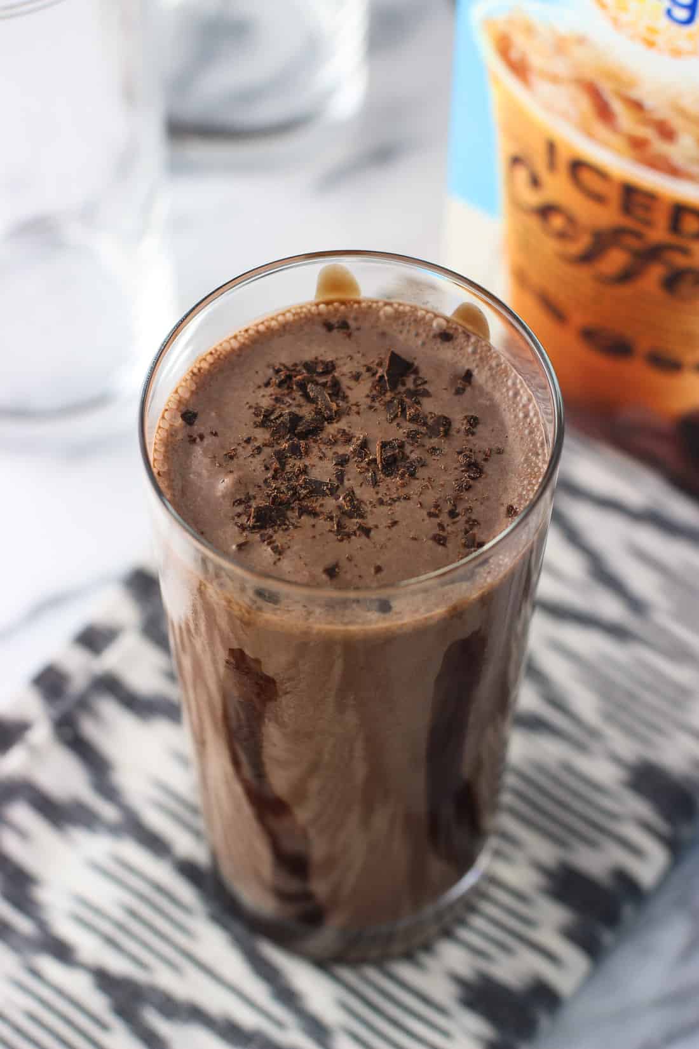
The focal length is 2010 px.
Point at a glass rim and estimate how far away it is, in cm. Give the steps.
Location: (403, 582)
Edge pixels: (142, 450), (563, 412)
Size in pixels = √((563 - 142)² + (450 - 412)²) = 423 px
Physical size ≈ 7.8 cm
Depth = focal length × physical size / size in pixels = 2010 × 7.8 / 423 = 37.1 cm
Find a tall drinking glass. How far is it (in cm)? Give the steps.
Location: (350, 671)
Edge pixels: (345, 257), (350, 955)
Size in pixels = √((350 - 345)² + (955 - 257)²) = 698 px
Physical size ≈ 14.1 cm
Depth = focal length × physical size / size in pixels = 2010 × 14.1 / 698 = 40.6 cm
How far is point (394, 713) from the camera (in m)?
0.39
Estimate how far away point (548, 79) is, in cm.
48.8
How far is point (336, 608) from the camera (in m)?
0.36
